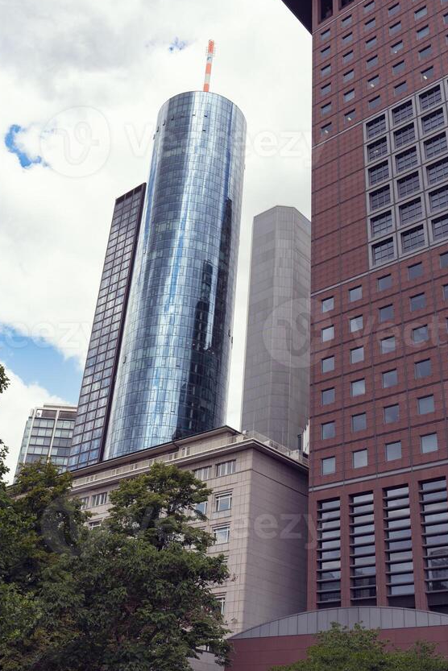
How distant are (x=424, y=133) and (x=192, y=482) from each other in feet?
158

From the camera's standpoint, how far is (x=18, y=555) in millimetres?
38941

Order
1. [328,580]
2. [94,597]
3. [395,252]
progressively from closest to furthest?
[94,597], [328,580], [395,252]

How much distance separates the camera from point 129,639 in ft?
124

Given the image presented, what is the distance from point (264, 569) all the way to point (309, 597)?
5.49m

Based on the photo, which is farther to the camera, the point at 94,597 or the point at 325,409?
the point at 325,409

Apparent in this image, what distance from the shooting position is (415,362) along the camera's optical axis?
204 ft

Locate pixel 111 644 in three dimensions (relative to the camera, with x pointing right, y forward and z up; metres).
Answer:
(-6.24, 38.36, -17.20)

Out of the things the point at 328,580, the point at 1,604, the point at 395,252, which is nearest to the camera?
the point at 1,604

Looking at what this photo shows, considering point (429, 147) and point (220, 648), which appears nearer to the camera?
point (220, 648)

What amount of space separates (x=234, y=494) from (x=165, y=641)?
28287 millimetres

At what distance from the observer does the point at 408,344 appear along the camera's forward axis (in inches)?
2500

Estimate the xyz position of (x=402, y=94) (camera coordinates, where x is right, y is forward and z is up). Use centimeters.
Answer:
(2018, 7874, 2722)

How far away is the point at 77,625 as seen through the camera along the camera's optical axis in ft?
122

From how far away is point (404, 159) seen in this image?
246 ft

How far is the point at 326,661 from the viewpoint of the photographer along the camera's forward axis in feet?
119

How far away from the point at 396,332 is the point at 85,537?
35639 millimetres

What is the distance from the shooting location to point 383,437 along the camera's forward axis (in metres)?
61.1

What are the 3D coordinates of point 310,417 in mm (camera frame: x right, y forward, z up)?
(8555, 68367, -8119)

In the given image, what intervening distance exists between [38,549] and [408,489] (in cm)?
3062

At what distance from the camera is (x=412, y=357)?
62544mm

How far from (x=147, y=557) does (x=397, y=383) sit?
108 feet

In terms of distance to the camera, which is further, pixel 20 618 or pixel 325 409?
pixel 325 409
